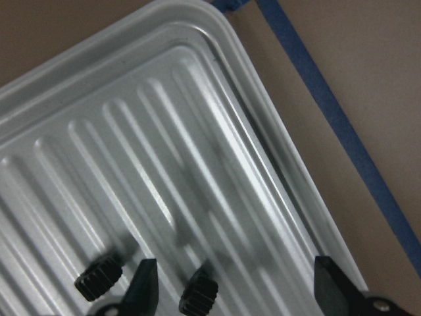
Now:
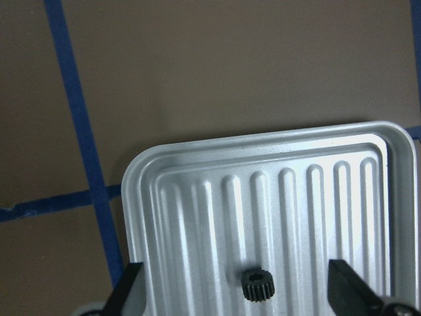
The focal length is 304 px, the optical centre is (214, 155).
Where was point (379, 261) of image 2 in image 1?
[263, 187]
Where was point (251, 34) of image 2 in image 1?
out of view
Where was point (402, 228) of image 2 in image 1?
[271, 133]
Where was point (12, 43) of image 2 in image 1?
out of view
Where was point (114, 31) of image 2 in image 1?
out of view
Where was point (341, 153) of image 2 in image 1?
[141, 70]
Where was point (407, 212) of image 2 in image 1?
[265, 110]
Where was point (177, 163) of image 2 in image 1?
out of view
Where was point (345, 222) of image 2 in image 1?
[190, 156]
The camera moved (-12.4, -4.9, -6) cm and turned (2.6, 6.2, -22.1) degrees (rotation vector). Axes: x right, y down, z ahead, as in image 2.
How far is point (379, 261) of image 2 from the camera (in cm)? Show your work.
Same point in image 1: (263, 187)
Lens distortion: small
With the camera's turn undone = (263, 187) rotated by (-2.6, -6.2, 22.1) degrees = (213, 210)
Parallax in x = 213 - 379 = -166 px
Pixels from centre = 213 - 214 = -1 px
Depth = (focal length * move right - pixels from centre * move ahead) / parallax = (304 * (-12.4) - (-1) * (-6)) / (-166) = (-3769.6 - 6) / (-166) = -3775.6 / (-166) = 22.7 cm
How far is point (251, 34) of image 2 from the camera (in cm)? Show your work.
Same point in image 1: out of view, so can't triangulate
Estimated depth: about 19.9 cm
